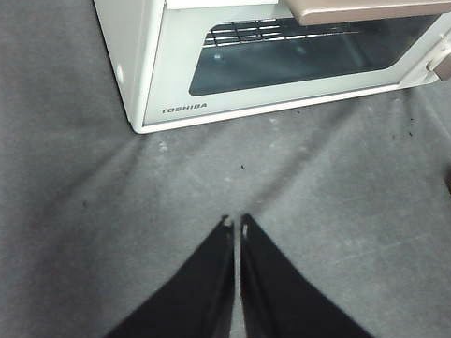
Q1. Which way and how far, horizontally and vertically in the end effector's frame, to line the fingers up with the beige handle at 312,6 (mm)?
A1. Right: 45 millimeters, then up: 49 millimeters.

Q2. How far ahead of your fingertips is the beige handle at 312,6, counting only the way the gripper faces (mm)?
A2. 152 millimeters.

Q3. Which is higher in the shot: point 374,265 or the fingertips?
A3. The fingertips.

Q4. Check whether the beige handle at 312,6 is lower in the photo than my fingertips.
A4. No.

